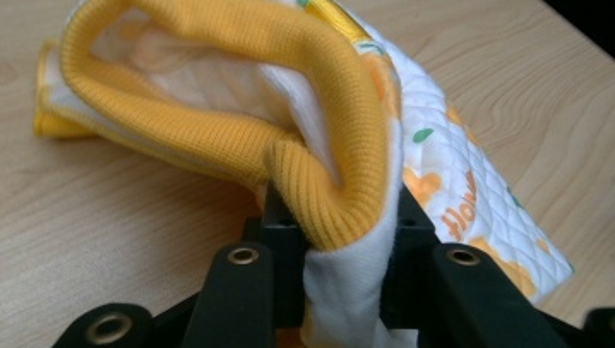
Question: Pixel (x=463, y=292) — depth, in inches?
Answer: 2.4 in

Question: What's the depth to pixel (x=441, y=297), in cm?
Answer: 6.5 cm

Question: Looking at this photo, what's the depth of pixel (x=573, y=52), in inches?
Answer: 12.6 in

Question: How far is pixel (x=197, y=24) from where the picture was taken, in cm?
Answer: 8.9 cm

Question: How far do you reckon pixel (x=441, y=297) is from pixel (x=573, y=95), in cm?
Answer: 29.5 cm

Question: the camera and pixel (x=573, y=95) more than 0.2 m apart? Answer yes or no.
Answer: Yes

